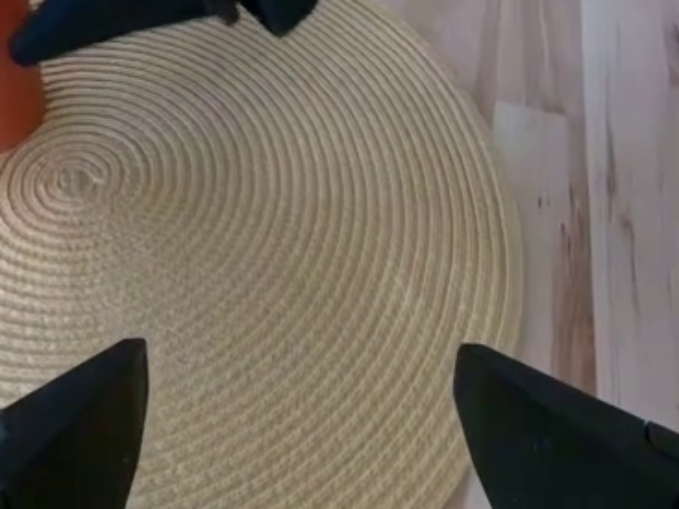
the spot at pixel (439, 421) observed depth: 217 mm.
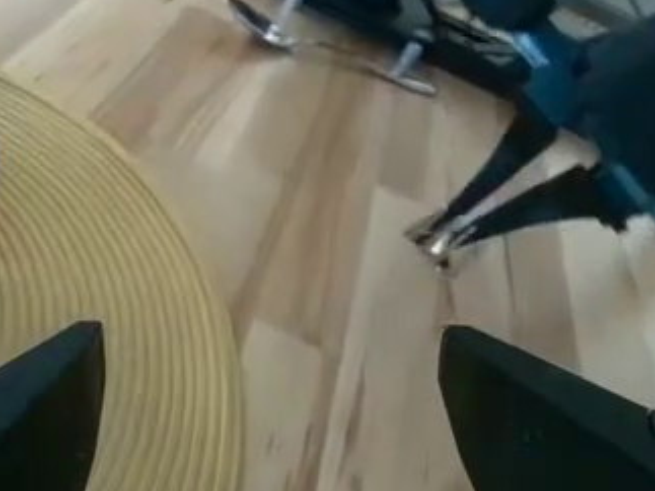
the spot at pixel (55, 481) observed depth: 78 mm.
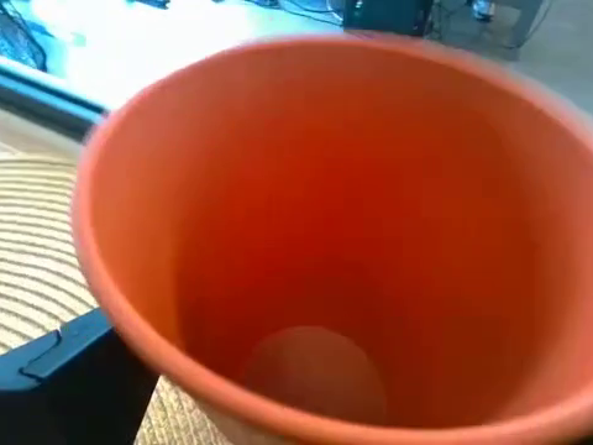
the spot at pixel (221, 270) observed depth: 106 mm.
